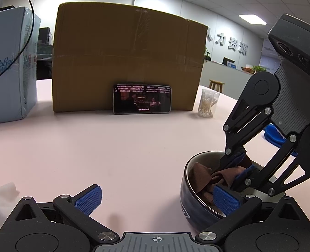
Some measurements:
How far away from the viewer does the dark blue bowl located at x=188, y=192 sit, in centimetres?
About 13.3cm

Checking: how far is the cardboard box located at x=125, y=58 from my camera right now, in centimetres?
About 40.4cm

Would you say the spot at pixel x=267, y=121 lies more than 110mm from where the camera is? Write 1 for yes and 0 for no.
1

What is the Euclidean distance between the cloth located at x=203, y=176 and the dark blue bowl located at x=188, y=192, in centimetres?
About 4.2cm

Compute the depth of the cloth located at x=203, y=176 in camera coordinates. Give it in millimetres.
About 169mm

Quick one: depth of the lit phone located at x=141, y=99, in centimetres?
About 44.2cm

